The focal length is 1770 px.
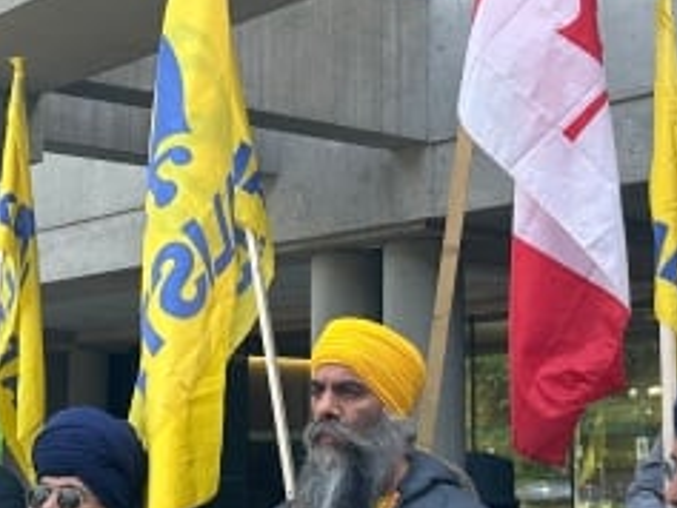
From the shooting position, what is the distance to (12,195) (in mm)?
6708

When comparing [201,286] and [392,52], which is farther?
[392,52]

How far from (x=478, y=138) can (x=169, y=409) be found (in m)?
1.00

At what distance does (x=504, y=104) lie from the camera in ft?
14.4

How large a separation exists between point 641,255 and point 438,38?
125 inches

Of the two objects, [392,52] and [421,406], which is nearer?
[421,406]

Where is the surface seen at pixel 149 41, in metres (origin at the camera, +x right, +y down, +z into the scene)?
(-1.08, -1.21, 10.01)

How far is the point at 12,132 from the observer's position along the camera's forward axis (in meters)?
6.68

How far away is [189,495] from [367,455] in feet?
1.78

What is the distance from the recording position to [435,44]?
12647 millimetres

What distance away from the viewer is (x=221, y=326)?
443cm

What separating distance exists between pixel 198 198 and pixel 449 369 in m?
9.97

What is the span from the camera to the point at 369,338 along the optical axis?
13.0 ft

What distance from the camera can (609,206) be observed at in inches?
171

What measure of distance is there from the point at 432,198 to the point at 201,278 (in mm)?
8584

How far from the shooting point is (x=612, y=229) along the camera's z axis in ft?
14.3

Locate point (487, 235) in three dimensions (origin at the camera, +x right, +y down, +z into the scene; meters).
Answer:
(1.18, -0.16, 14.35)

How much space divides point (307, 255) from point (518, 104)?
37.5 feet

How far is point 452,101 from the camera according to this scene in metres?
12.6

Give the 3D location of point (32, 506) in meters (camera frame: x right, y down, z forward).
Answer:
(-0.72, 0.59, 4.18)
